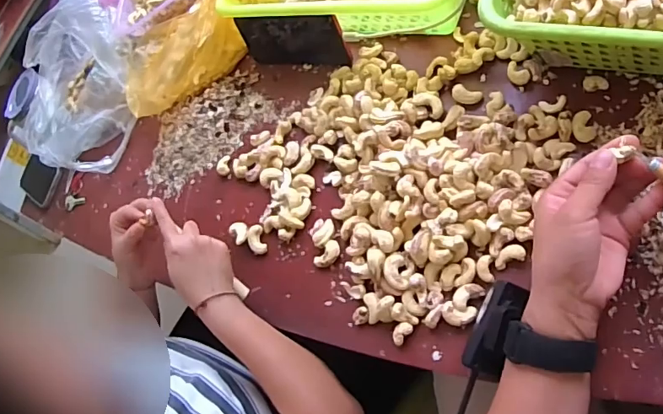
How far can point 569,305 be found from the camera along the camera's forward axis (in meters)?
0.302

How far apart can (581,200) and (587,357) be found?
10.8cm

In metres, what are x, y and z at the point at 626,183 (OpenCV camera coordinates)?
(0.208, -0.014, 0.325)

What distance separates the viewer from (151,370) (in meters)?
0.447

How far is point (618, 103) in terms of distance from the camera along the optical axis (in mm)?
393

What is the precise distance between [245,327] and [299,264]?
0.087 meters

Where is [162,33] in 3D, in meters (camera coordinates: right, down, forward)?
(-0.267, -0.238, 0.719)

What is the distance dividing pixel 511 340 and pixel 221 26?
1.685 feet

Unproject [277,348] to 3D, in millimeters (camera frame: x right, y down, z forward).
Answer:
(-53, 122, 443)

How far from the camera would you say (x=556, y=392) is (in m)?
0.301

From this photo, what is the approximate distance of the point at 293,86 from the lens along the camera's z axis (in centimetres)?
60.7

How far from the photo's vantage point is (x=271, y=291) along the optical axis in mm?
514

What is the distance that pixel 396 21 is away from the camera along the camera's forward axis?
52.2 cm

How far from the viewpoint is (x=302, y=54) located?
0.635 m

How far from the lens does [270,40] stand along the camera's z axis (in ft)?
2.256
